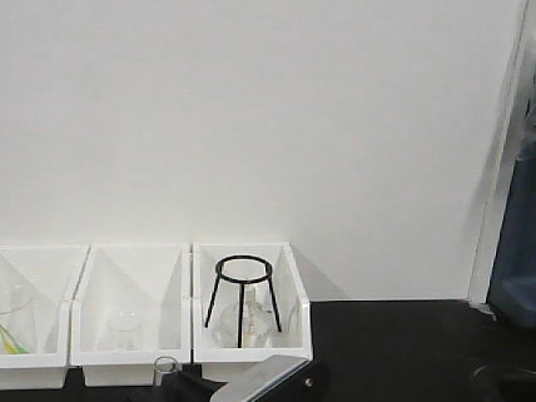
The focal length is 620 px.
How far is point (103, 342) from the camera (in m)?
0.918
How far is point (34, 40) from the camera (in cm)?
84.9
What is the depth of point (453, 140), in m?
0.934
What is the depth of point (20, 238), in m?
0.965
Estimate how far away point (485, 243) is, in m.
0.994
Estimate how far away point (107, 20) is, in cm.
84.0
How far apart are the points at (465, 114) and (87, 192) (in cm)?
58.1
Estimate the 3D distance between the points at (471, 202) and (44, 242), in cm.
67.7
